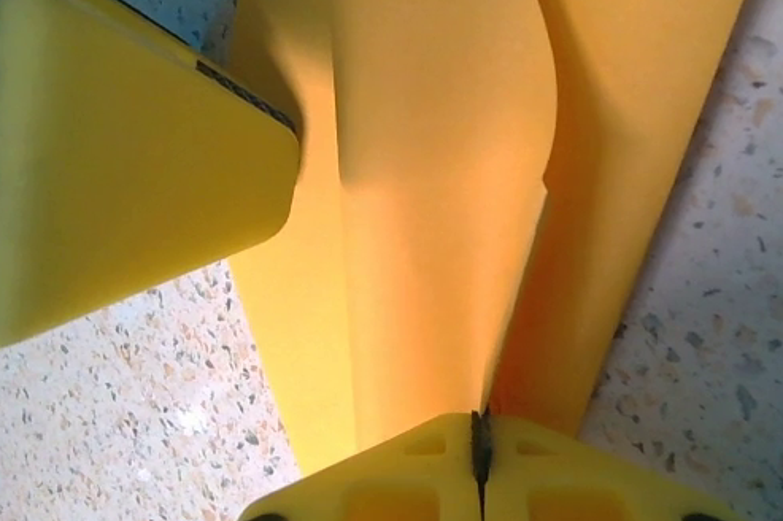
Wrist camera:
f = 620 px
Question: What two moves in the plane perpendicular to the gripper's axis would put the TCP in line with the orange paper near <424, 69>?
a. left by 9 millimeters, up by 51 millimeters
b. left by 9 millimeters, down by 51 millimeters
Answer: a.

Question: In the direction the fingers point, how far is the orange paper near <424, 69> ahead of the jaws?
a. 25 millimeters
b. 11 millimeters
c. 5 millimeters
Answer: a.

